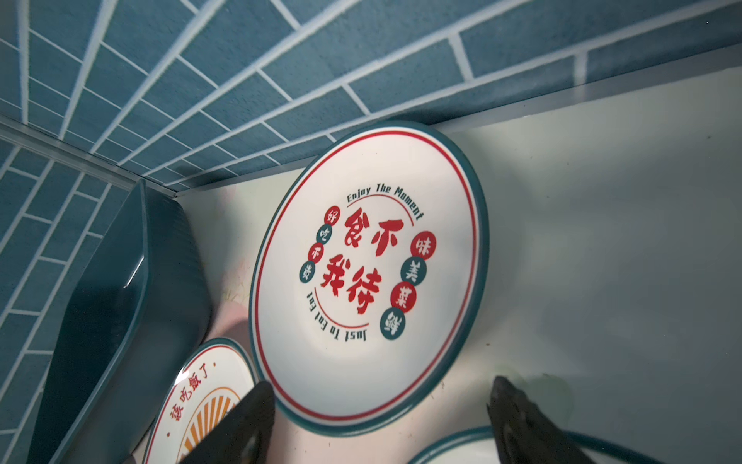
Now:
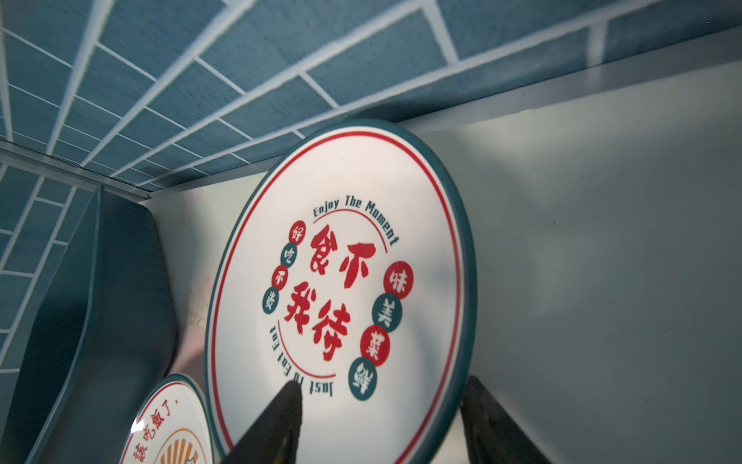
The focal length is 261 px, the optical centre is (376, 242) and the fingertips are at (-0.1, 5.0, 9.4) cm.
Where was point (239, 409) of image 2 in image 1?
[281, 359]
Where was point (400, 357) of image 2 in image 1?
[424, 303]
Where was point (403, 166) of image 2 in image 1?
[429, 157]
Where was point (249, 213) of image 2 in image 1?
[289, 201]
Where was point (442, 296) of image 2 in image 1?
[461, 255]
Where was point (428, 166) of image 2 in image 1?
[452, 156]
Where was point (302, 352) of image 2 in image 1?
[337, 309]
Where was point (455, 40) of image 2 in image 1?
[471, 62]
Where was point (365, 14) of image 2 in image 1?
[403, 41]
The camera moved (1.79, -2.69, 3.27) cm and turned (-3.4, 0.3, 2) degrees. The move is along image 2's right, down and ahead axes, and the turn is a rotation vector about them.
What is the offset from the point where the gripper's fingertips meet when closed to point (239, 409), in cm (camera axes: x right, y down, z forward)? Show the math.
Match in image 1: (281, 359)
Lens distortion: small
Corrected for the turn = (281, 359) rotated by (3.4, -0.3, -2) degrees = (286, 344)
Shift in y = 344 - 409 = -65 px
Pixels from centre = 344 - 242 = 102 px
Depth = (focal length * move down - pixels from centre * move ahead) / shift = (261 * (-2.69) - 102 * 3.27) / (-65) = (-702.09 - 333.54) / (-65) = -1035.63 / (-65) = 15.9 cm
Right of the camera: about -8.4 cm
Down from the camera: about 9.5 cm
From the fingertips = (right, down, depth) - fingertips = (-8.4, 9.5, 15.9) - (-0.1, 5.0, 9.4) = (-8.3, 4.5, 6.5) cm
Would the fingertips close on that exact spot? no
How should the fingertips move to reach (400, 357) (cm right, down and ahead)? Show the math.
Match in image 1: (424, 303)
Lens distortion: small
Corrected for the turn = (424, 303) rotated by (3.4, -0.3, -2) degrees = (424, 285)
Shift in y = 285 - 357 = -72 px
Pixels from centre = 285 - 242 = 43 px
Depth = (focal length * move down - pixels from centre * move ahead) / shift = (261 * (-2.69) - 43 * 3.27) / (-72) = (-702.09 - 140.61) / (-72) = -842.7 / (-72) = 11.7 cm
Right of the camera: about 1.0 cm
Down from the camera: about 4.8 cm
From the fingertips = (right, down, depth) - fingertips = (1.0, 4.8, 11.7) - (-0.1, 5.0, 9.4) = (1.1, -0.2, 2.3) cm
Would the fingertips close on that exact spot? no
